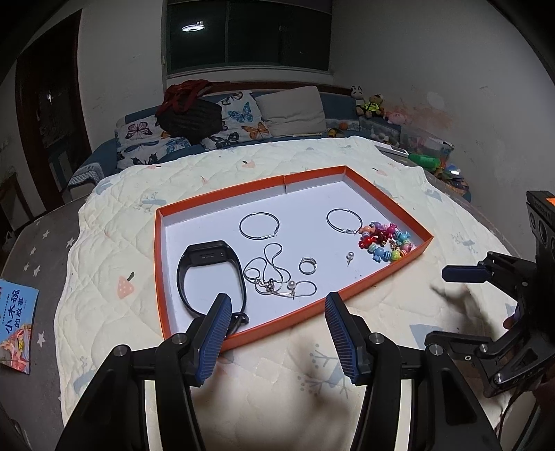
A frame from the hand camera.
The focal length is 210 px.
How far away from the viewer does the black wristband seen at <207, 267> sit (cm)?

24.7 centimeters

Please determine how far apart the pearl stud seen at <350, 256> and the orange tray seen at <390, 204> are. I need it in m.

0.128 meters

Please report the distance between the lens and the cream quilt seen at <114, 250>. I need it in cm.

25.1 centimeters

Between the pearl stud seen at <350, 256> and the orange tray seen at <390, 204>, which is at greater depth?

The orange tray

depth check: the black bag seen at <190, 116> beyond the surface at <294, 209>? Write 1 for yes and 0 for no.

1

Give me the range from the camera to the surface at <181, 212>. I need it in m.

0.297 meters

